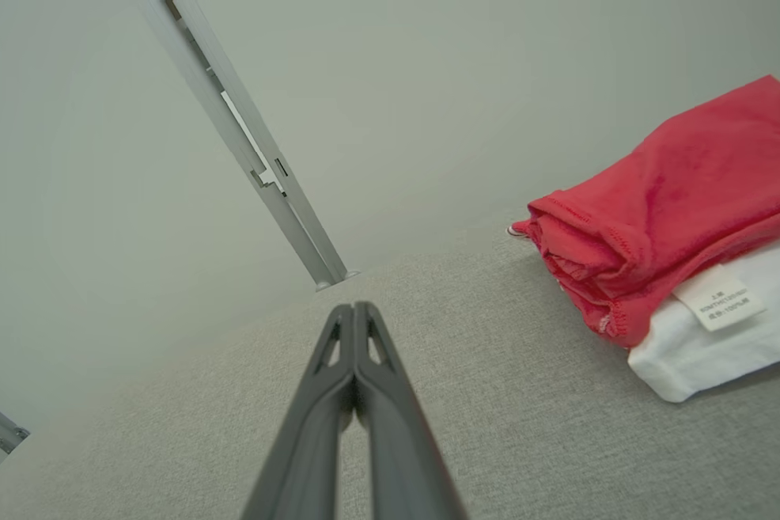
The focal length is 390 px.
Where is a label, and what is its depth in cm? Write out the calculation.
Pixel: (714, 294)
Edge pixels: (696, 275), (740, 321)
Span in the image = √((740 − 696)² + (321 − 275)²) = 64 px
Real span ≈ 2.8 cm
Depth = focal length × real span ÷ span in the image = 390 × 2.8 ÷ 64 = 17.1 cm
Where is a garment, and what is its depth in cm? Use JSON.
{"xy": [686, 358], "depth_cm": 18.4}
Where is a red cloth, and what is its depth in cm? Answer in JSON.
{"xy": [732, 176], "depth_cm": 21.1}
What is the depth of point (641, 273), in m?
0.192
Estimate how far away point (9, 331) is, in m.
0.931
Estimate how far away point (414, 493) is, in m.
0.059
